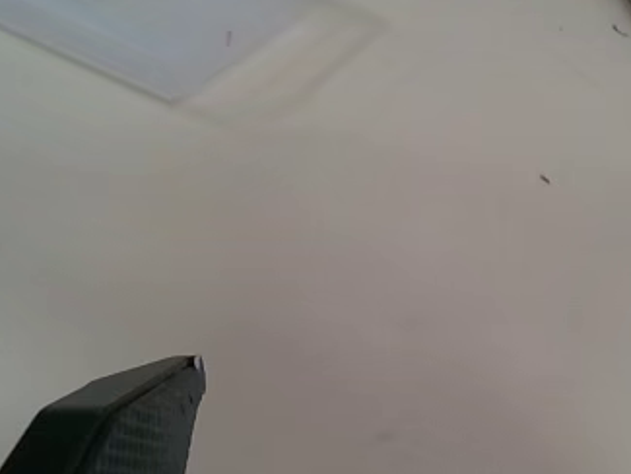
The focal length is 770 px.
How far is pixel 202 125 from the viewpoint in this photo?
0.904ft

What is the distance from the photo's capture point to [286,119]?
0.938 ft

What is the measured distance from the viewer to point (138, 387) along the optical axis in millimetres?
84

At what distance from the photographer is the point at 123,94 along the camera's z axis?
28.1 cm

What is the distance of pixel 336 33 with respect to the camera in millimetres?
334

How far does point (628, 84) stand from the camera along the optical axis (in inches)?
13.45

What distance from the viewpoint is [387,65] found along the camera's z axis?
322 mm

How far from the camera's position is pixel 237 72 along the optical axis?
0.990ft

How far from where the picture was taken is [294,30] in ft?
1.081
